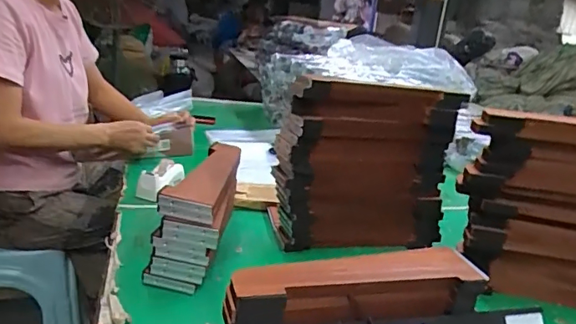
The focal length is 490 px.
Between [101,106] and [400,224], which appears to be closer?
[400,224]

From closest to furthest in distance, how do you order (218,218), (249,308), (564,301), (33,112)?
(249,308)
(218,218)
(564,301)
(33,112)

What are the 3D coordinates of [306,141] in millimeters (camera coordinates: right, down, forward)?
(30, -34, 797)

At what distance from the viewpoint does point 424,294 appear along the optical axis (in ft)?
1.804

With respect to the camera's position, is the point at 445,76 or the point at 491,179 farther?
the point at 445,76

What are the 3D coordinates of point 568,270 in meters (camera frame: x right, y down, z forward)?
(0.442, 0.170, 0.764)

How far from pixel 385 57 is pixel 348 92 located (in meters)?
1.738

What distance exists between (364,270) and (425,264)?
0.259 feet

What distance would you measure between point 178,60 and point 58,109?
90.5 cm

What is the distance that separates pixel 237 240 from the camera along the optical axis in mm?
896

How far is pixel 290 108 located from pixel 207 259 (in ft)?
0.972

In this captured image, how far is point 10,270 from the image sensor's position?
112.7 cm

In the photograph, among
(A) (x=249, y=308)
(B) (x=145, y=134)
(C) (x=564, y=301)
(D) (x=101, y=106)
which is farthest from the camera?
(D) (x=101, y=106)

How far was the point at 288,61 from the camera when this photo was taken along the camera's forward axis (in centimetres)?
169.6

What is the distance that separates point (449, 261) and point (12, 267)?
1004mm

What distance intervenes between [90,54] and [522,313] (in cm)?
137.1

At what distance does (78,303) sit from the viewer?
118.6 cm

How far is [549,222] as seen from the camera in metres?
0.742

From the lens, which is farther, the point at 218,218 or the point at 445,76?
the point at 445,76

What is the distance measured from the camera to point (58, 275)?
1167mm

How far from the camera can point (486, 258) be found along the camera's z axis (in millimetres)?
774

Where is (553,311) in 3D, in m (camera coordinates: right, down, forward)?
(0.431, 0.242, 0.787)

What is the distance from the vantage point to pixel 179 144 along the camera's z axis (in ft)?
4.286
